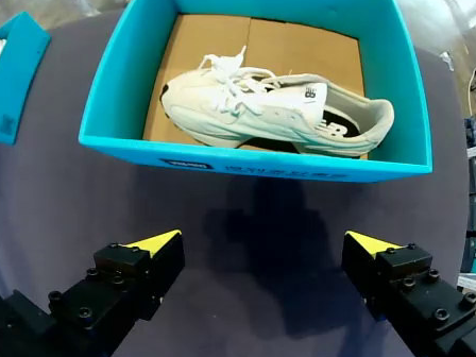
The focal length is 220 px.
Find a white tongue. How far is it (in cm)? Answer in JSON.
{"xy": [305, 97], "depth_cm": 21.9}
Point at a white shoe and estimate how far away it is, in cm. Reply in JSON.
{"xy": [224, 104], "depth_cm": 23.5}
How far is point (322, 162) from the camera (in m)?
0.183
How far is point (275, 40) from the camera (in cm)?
35.4
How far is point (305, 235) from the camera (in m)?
0.307
